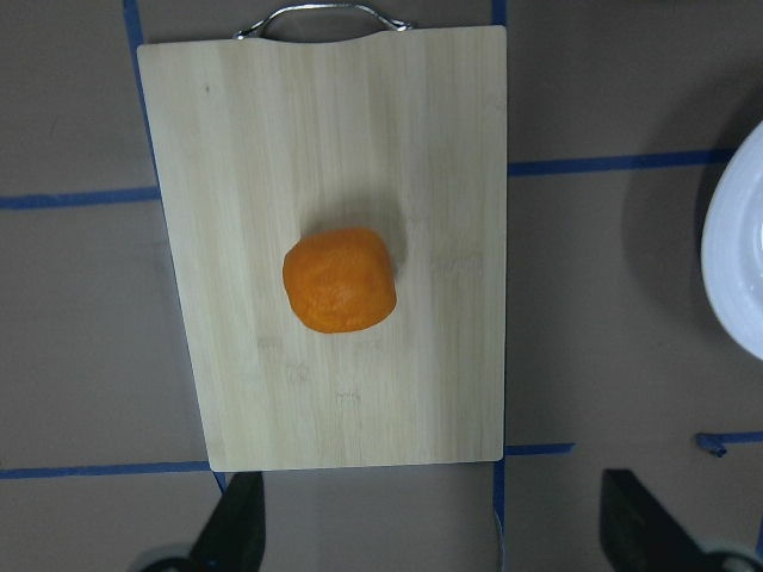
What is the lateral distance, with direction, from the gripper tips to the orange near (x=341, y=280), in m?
Roughly 0.041m to the left for the orange near (x=341, y=280).
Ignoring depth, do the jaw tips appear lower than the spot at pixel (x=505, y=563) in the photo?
No.
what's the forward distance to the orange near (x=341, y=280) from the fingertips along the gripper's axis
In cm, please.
About 18.7cm, forward only.
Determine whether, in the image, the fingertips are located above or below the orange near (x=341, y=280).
In the image, the fingertips are below the orange near (x=341, y=280).
